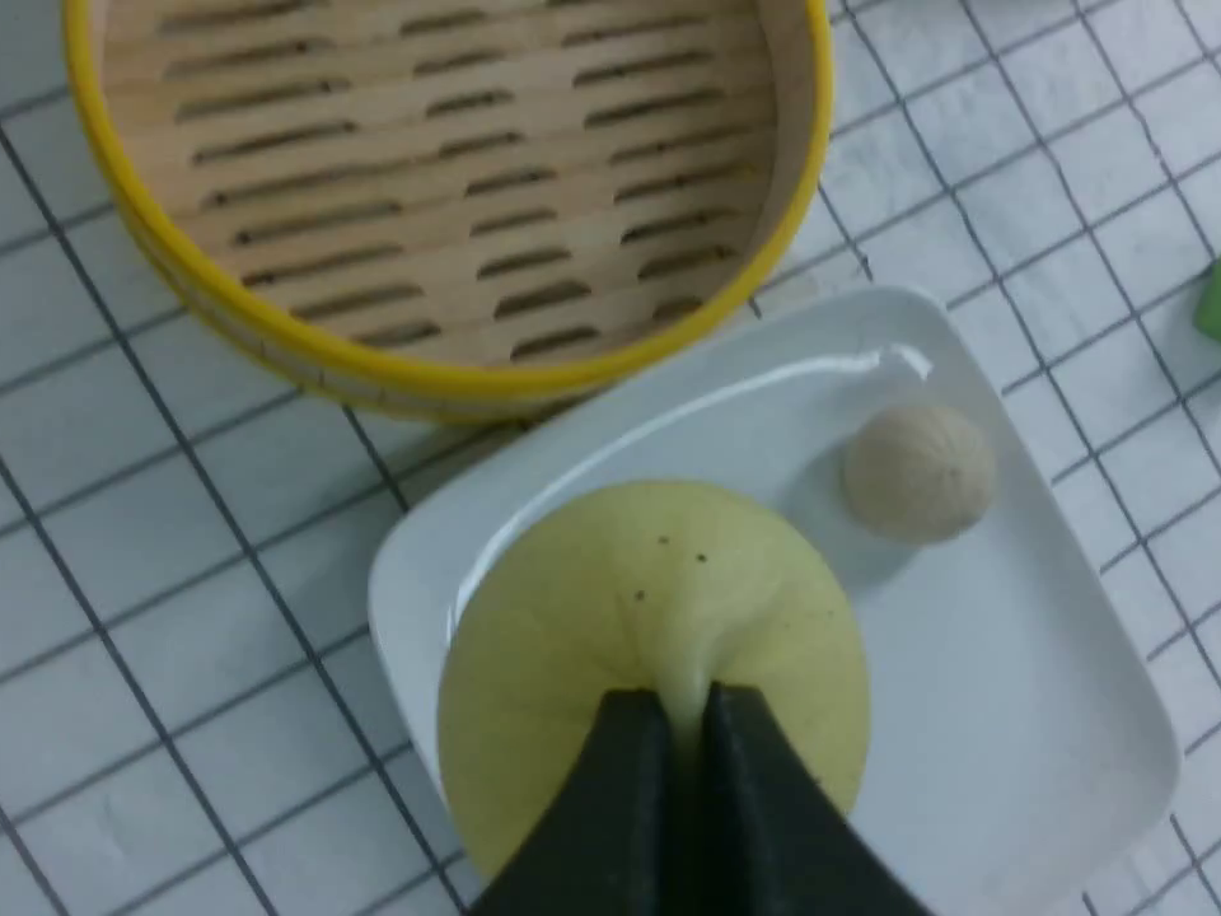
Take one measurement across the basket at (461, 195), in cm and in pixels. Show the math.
Real size ~ 19.1 cm
Edges: (121, 210), (805, 210)
Size in the image = 805 - 121 = 684 px
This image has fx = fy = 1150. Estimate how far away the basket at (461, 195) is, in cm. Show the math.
Depth = focal length * real size / size in the image = 1150 * 19.1 / 684 = 32.1 cm
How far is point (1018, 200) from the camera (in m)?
0.447
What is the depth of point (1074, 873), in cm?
41.0
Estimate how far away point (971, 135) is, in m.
0.445
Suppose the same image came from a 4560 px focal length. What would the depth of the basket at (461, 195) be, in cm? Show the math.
Depth = focal length * real size / size in the image = 4560 * 19.1 / 684 = 127.3 cm
